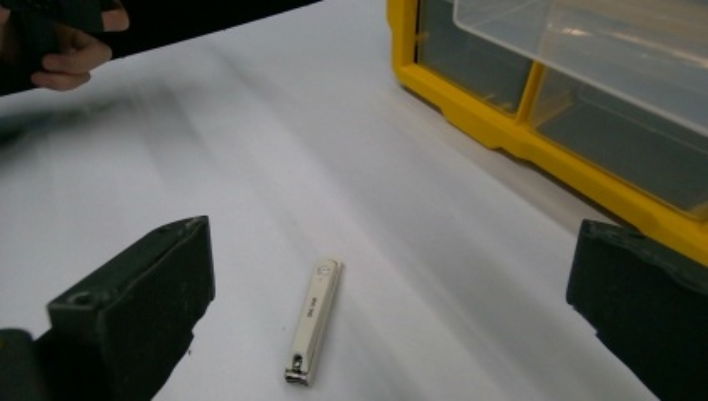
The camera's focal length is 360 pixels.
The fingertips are 9.9 centimetres off the work surface.
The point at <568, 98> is 5.6 centimetres above the work surface.
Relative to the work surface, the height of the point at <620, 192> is 2.3 centimetres.
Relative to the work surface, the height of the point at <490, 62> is 5.5 centimetres.
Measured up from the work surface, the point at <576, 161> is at 2.4 centimetres.
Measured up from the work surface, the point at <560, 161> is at 2.1 centimetres.
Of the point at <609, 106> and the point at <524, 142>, the point at <524, 142> is lower.
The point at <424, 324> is 0.0 centimetres above the work surface.
